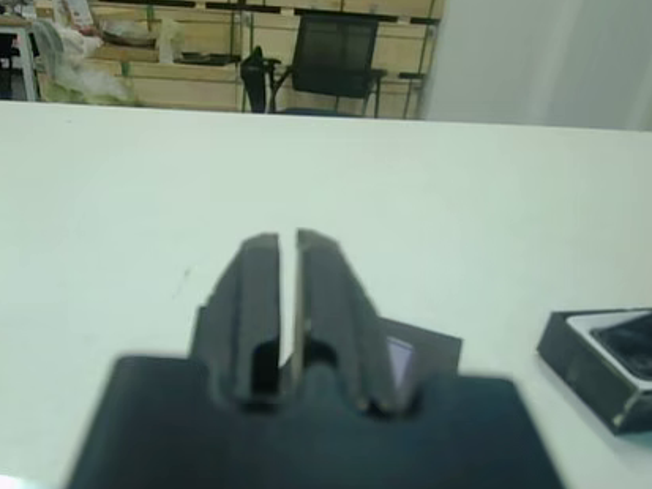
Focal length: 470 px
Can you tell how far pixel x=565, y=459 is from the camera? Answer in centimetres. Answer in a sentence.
It's roughly 15 cm from the lens.
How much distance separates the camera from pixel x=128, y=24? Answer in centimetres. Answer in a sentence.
The camera is 220 cm from pixel x=128, y=24.
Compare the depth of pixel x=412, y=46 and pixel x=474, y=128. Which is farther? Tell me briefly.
Pixel x=412, y=46, by depth.
